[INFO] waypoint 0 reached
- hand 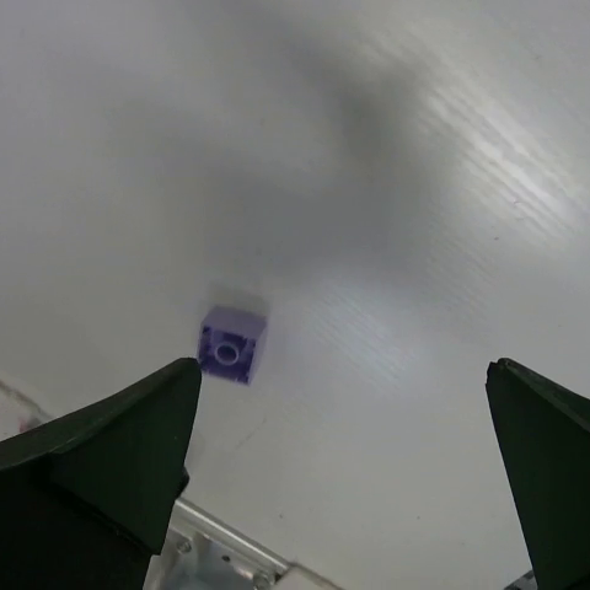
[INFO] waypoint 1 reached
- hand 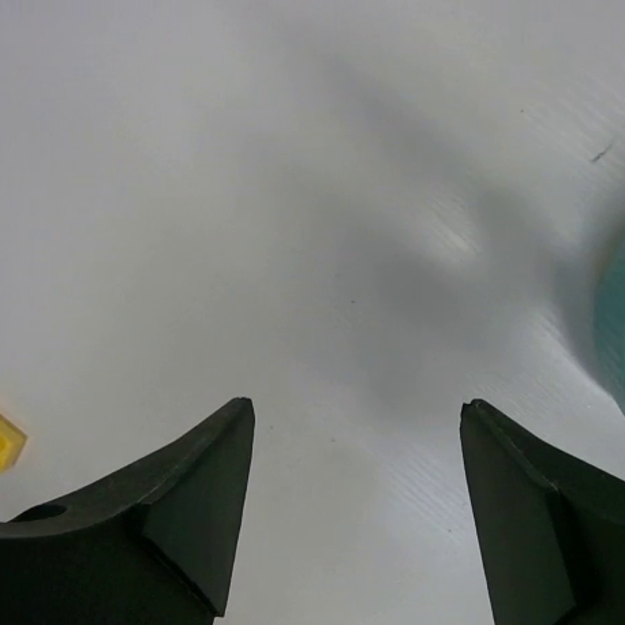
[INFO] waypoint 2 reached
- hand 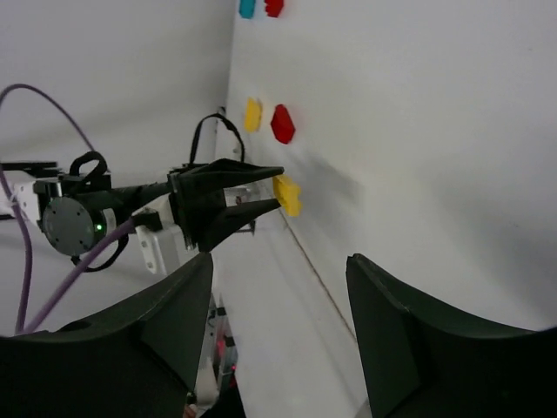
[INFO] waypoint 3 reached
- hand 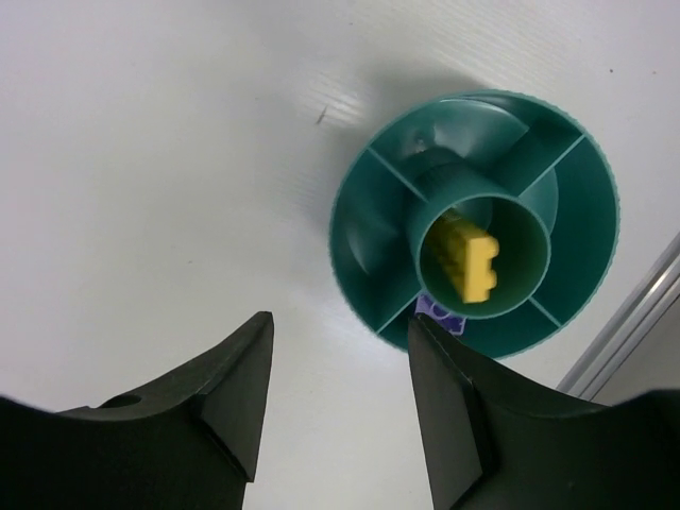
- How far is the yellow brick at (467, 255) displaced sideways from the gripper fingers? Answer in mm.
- About 59 millimeters right.
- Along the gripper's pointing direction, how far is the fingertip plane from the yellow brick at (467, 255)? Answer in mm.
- 46 millimeters along the approach axis.
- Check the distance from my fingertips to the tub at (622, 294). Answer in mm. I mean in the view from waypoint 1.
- Looks like 129 millimeters.
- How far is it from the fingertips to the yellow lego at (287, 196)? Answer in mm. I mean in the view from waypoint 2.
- roughly 200 millimeters
